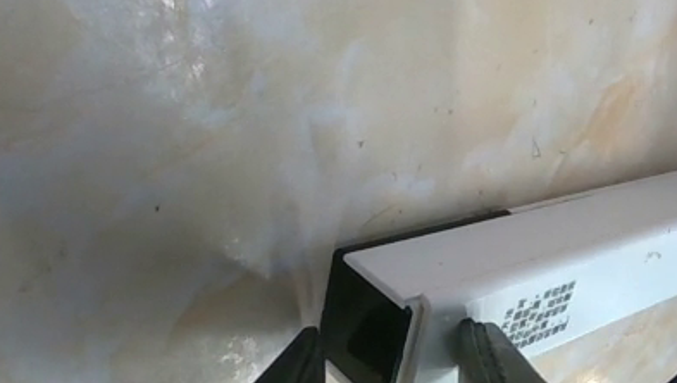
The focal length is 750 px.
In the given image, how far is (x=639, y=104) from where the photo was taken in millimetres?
197

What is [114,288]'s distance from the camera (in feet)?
0.401

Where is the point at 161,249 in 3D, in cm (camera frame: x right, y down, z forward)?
(-2.9, 1.0, 12.4)

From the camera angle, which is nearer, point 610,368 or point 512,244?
point 512,244

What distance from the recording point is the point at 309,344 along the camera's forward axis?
0.132 m

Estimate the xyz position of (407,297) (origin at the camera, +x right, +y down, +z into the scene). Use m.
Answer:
(0.013, 0.020, 0.136)

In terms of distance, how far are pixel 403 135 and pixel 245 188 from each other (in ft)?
0.116

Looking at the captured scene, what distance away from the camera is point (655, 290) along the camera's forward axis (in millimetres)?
197

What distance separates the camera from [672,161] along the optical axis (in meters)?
0.227

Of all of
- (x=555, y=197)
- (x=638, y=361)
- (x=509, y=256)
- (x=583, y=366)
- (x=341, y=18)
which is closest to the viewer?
(x=341, y=18)

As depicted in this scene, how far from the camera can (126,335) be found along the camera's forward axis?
12.8 cm

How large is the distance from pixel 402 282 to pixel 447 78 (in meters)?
0.041

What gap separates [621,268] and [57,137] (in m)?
0.133

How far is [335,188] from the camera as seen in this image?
0.142m

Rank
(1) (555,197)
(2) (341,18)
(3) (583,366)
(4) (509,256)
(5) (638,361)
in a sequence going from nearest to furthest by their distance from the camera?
(2) (341,18)
(4) (509,256)
(1) (555,197)
(3) (583,366)
(5) (638,361)

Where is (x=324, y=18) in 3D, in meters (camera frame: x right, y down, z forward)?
(-0.002, -0.028, 0.123)

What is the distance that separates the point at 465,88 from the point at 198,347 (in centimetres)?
7.3

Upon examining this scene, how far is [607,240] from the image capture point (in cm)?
17.3

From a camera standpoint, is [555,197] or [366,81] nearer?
[366,81]

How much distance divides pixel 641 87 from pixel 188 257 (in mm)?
131

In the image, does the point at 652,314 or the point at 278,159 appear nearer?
the point at 278,159

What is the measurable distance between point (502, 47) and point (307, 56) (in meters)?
0.049

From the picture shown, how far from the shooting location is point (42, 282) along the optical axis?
0.113 metres
